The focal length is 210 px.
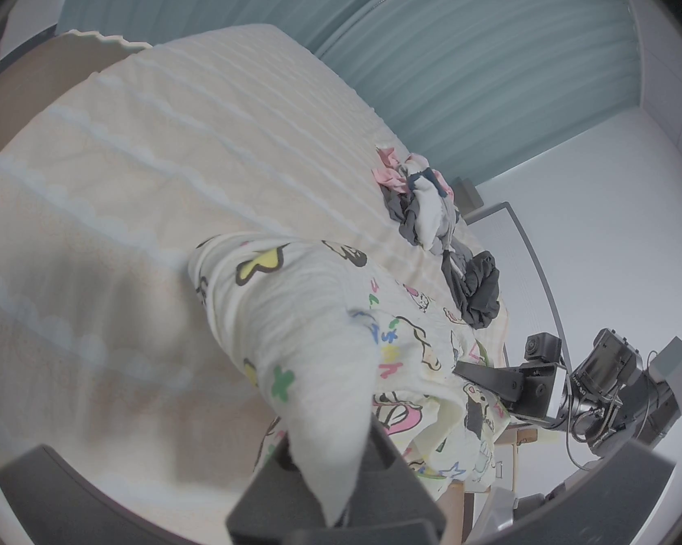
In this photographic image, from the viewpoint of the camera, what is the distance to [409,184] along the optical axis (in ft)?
1.640

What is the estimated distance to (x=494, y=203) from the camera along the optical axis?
1617 mm

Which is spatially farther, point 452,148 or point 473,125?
point 452,148

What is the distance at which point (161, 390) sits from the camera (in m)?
0.093

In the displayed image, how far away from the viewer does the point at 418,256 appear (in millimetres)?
483

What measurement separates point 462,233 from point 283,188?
1.320 meters

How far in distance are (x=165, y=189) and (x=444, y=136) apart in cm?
174.6

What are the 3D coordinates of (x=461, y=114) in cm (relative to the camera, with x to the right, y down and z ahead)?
(82.4, -108.1, 112.7)

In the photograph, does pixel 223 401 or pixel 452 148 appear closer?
pixel 223 401

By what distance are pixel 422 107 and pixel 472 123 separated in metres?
0.426

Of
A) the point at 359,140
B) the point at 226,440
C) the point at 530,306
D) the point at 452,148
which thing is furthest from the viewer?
the point at 452,148

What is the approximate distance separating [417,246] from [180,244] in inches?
19.03

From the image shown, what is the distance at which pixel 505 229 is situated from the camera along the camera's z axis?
4.785 feet

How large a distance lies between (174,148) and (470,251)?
0.948 meters

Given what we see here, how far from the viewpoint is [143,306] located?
103mm

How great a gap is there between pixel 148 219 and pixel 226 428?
16.3cm

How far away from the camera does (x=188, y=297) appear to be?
0.422ft

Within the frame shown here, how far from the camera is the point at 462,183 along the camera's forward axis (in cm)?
176.7

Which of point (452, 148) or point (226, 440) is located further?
point (452, 148)

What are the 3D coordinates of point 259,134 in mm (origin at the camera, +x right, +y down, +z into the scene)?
(-110, -190, 248)

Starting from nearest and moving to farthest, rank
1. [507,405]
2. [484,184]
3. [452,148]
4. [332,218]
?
1. [507,405]
2. [332,218]
3. [452,148]
4. [484,184]

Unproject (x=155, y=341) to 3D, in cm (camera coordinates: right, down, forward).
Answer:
(-11.7, 4.3, 10.2)

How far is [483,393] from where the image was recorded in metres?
0.160
